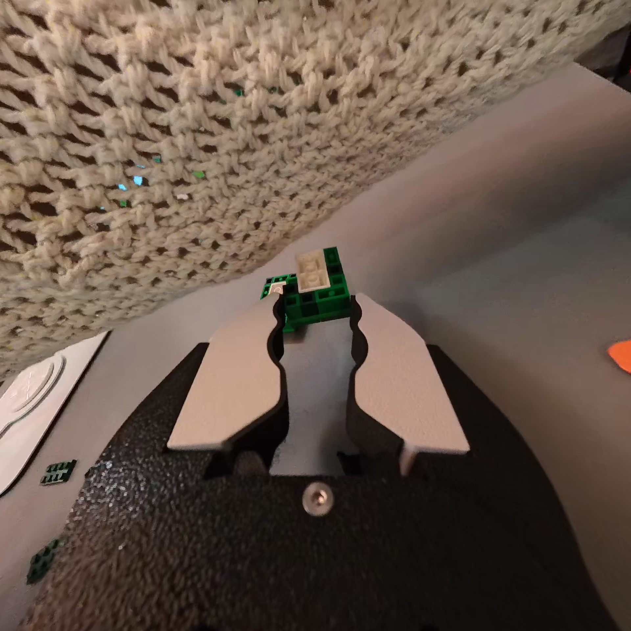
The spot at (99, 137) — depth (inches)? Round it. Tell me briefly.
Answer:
Roughly 3 in from the viewpoint.
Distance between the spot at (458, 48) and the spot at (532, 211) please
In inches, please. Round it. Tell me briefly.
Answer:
Roughly 6 in.
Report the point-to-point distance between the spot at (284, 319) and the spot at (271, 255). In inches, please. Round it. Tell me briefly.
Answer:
Around 4 in.
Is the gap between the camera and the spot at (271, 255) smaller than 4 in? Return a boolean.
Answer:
False
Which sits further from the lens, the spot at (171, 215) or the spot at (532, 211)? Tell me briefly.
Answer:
The spot at (532, 211).
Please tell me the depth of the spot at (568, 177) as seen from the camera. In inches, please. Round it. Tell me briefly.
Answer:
Maybe 7 in.
